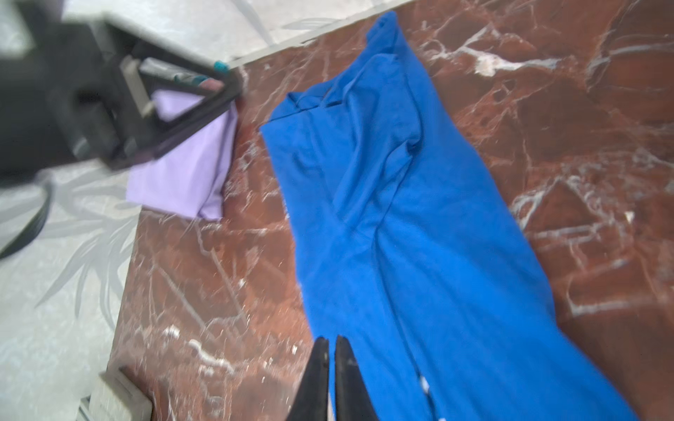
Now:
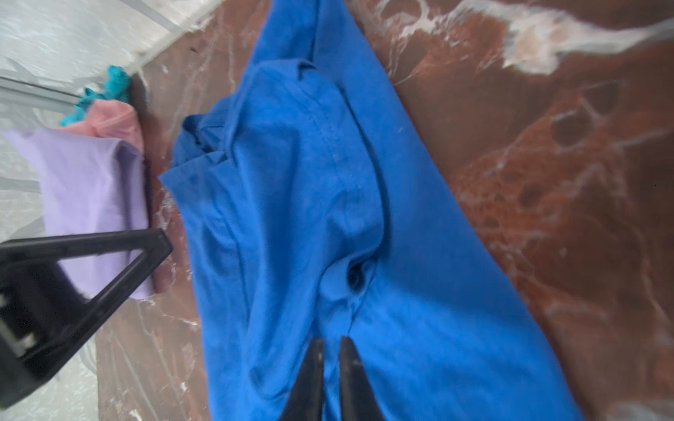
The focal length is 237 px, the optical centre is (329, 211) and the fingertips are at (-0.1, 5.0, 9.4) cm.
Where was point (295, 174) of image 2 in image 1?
[374, 113]
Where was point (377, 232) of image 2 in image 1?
[417, 137]
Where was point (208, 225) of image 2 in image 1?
[299, 153]
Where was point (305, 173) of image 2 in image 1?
[380, 113]
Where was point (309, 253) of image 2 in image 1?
[380, 148]
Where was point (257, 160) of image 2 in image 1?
[360, 102]
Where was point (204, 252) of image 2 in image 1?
[294, 168]
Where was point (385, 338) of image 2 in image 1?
[415, 192]
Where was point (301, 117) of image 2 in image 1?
[383, 85]
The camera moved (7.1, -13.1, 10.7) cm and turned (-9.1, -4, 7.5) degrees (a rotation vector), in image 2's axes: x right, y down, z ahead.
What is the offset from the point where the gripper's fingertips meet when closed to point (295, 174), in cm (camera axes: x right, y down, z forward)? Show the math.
In image 1: (374, 113)
Lens distortion: small, but non-square pixels can throw off triangulation
Depth ≈ 13.4 cm
Right of the camera = (x - centre x) × depth / focal length = (295 - 329) × 13.4 / 237 = -1.9 cm
Down from the camera = (y - centre y) × depth / focal length = (174 - 211) × 13.4 / 237 = -2.1 cm
Offset = (right, down, depth) - fingertips = (-1.9, -2.1, 13.4) - (-0.1, 5.0, 9.4) = (-1.8, -7.1, 4.0) cm
Would the fingertips close on that exact spot? no
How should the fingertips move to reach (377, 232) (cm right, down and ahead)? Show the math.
In image 1: (417, 137)
Lens distortion: small
With the camera's turn undone = (417, 137) rotated by (9.1, 4, -7.5) degrees = (429, 77)
Disparity in y = 77 - 232 = -155 px
Pixels from centre = 77 - 211 = -134 px
Depth = (focal length × move down - pixels from centre × move ahead) / disparity = (237 × (-13.1) - (-134) × 10.7) / (-155) = (-3104.7 - (-1433.8)) / (-155) = -1670.9 / (-155) = 10.8 cm
Right of the camera = (x - centre x) × depth / focal length = (377 - 329) × 10.8 / 237 = 2.2 cm
Down from the camera = (y - centre y) × depth / focal length = (232 - 211) × 10.8 / 237 = 1.0 cm
Offset = (right, down, depth) - fingertips = (2.2, 1.0, 10.8) - (-0.1, 5.0, 9.4) = (2.3, -4.0, 1.4) cm
Would the fingertips close on that exact spot? no
